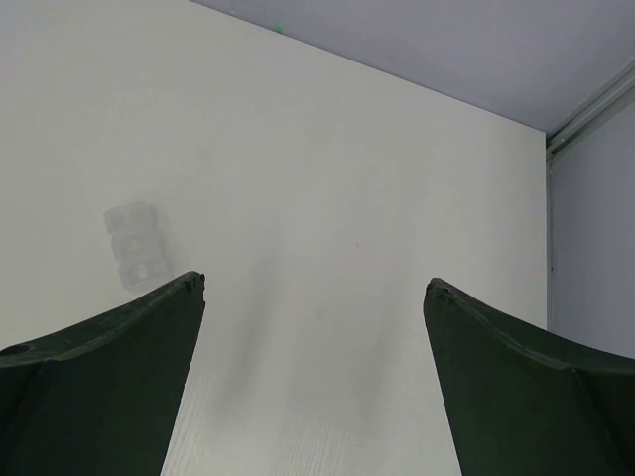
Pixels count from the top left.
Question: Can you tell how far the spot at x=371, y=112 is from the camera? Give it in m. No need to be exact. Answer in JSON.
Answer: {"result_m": 0.52}

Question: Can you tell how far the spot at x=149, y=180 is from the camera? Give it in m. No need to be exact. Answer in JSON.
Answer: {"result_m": 0.42}

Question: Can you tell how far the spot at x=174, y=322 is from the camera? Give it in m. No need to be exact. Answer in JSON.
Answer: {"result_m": 0.12}

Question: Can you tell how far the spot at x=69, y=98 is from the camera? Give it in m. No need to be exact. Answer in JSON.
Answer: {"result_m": 0.44}

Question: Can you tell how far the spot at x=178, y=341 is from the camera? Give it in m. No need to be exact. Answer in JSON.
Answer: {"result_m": 0.12}

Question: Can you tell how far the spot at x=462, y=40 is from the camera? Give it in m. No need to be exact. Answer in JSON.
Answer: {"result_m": 0.50}

